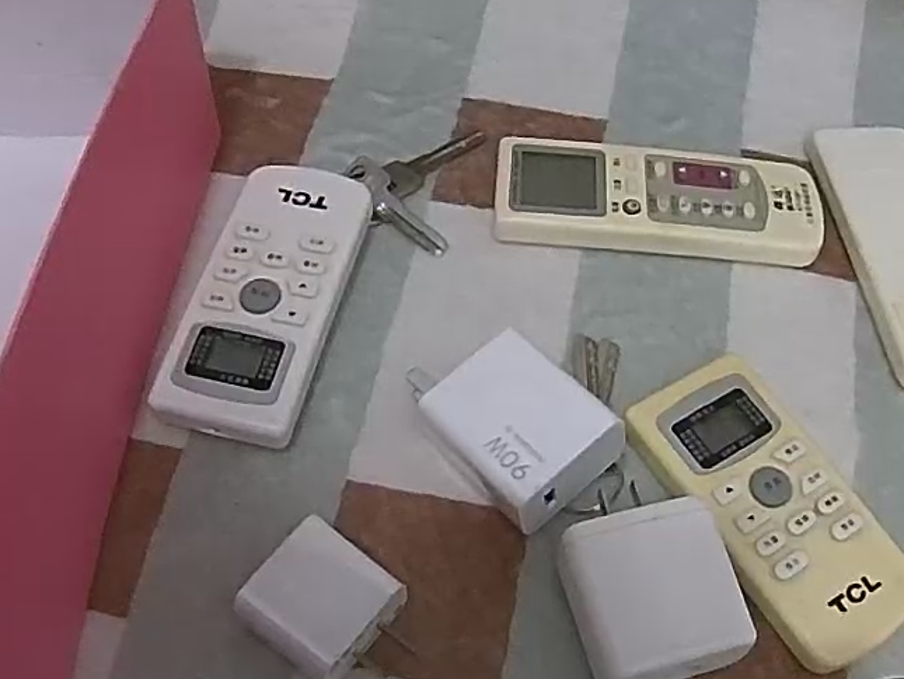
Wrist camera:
The real-world width of the white plug adapter at column 505, row 413 is close to 6.0 cm.
In this image, the depth of the white remote at column 264, row 305 is roughly 37.2 cm.
